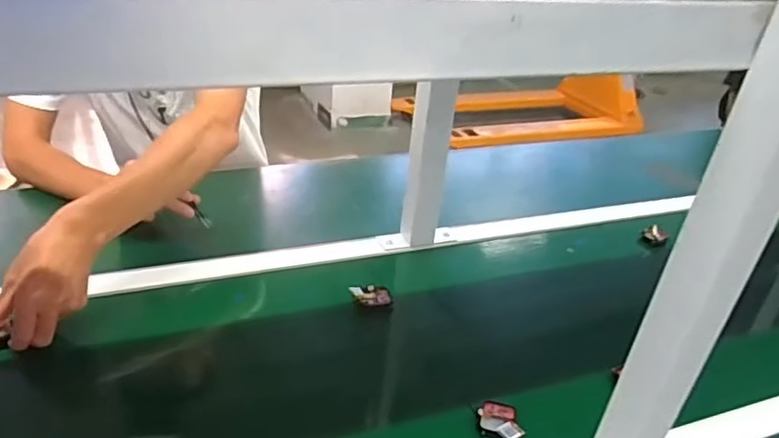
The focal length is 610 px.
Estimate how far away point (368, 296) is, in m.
0.766
